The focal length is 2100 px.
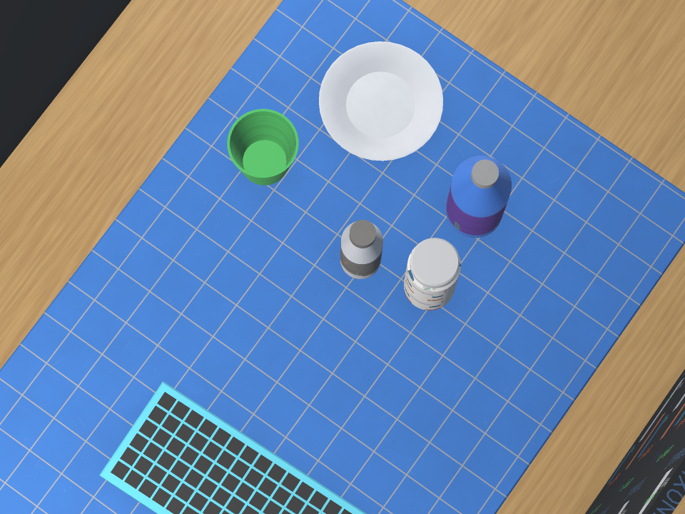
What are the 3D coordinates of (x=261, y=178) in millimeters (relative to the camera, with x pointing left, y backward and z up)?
(94, -2422, 90)

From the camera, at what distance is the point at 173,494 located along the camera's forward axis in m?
2.396

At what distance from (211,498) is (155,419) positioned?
112mm

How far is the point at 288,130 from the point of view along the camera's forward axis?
8.008 ft

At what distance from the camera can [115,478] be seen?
94.47 inches

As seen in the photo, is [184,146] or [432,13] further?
[432,13]

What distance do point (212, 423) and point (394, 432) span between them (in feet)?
0.695

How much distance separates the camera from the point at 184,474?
2.399 metres

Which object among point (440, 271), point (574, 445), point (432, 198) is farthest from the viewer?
point (574, 445)

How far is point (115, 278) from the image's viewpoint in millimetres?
2466

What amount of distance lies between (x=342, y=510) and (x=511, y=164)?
461 mm

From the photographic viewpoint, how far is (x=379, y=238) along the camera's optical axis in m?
2.375

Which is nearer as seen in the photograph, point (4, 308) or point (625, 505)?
point (625, 505)

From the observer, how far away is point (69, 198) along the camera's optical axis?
3.184 metres

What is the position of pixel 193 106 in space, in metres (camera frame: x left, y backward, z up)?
(0.230, -3.219, 0.232)

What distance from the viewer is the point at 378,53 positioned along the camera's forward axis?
251.6 cm

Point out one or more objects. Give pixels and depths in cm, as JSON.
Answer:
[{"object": "cup", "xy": [262, 145], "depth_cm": 250.0}, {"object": "plate", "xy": [381, 101], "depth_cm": 251.4}]

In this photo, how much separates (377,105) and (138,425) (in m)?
0.478
